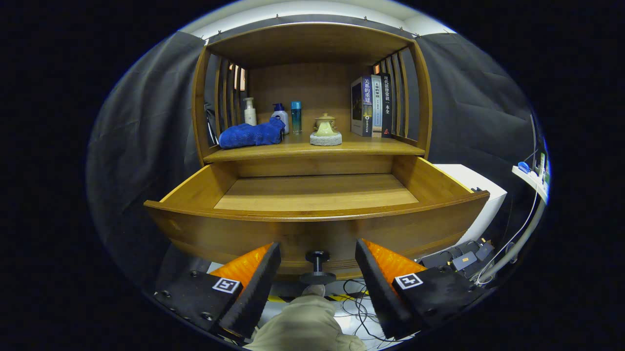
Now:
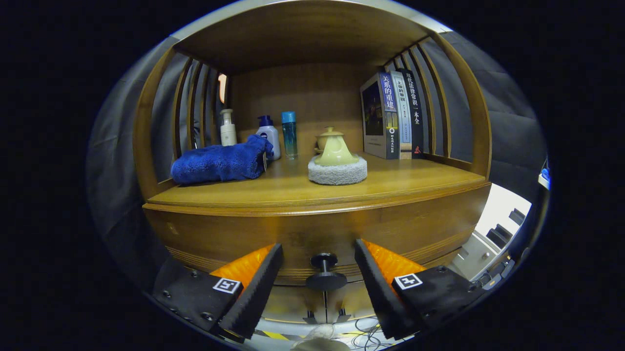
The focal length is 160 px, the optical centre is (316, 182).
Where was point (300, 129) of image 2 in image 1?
[304, 113]
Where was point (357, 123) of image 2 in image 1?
[346, 110]
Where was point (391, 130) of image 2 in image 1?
[367, 117]
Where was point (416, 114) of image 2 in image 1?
[387, 106]
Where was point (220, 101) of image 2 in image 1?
[241, 89]
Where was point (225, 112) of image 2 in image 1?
[248, 99]
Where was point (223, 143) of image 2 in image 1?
[247, 122]
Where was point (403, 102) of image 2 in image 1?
[377, 98]
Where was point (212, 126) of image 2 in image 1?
[238, 109]
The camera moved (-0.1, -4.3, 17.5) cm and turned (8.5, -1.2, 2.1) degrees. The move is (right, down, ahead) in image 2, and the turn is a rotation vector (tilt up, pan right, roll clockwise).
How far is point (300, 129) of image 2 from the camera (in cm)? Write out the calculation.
Match in image 1: (304, 113)
Lens distortion: too large to triangulate
Depth by eye ~ 45.3 cm
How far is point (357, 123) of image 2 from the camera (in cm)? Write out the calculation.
Match in image 1: (346, 110)
Lens distortion: too large to triangulate
Depth by eye ~ 45.5 cm
